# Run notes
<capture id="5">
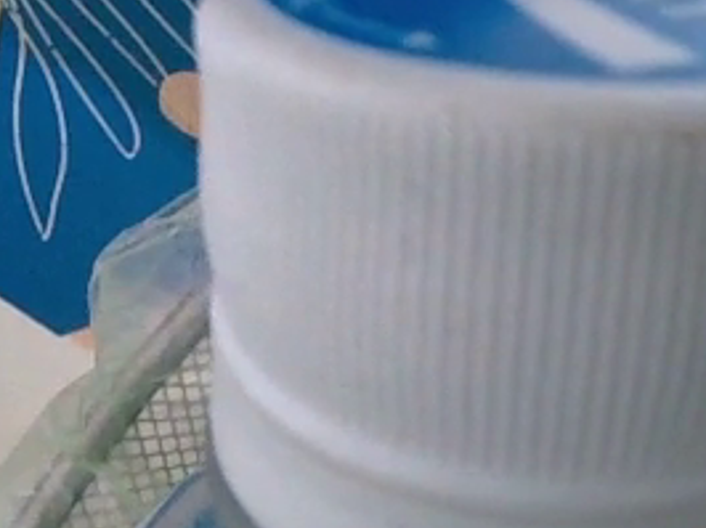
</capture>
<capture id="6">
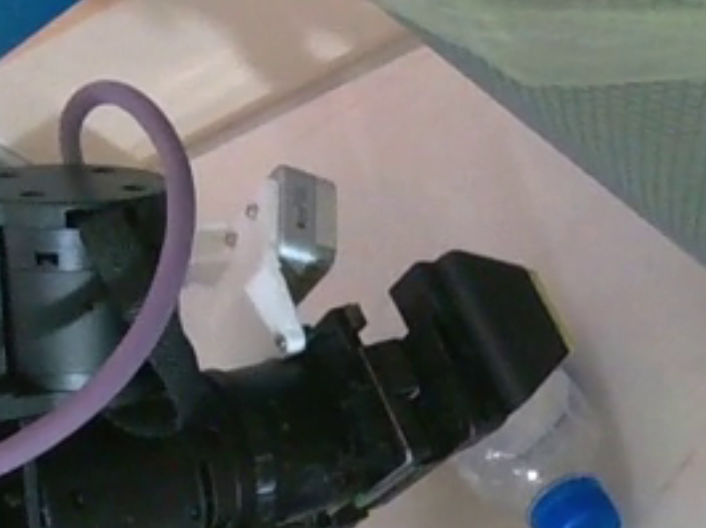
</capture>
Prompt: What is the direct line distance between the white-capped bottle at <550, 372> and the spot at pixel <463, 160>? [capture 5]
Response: 12 millimetres.

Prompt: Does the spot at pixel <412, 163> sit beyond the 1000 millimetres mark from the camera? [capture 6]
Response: Nope.

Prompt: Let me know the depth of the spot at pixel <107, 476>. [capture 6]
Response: 297 millimetres.

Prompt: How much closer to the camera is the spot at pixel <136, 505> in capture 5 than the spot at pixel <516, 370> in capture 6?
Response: 131 millimetres.

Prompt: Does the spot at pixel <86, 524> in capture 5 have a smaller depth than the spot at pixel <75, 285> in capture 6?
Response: Yep.

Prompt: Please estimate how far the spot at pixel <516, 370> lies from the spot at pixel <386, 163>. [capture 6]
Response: 313 millimetres.

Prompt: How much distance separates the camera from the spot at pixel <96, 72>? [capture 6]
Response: 824 millimetres.

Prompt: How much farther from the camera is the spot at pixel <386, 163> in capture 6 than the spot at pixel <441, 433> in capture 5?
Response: 573 millimetres.

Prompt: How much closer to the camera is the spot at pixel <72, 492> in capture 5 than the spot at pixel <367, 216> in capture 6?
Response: 418 millimetres.

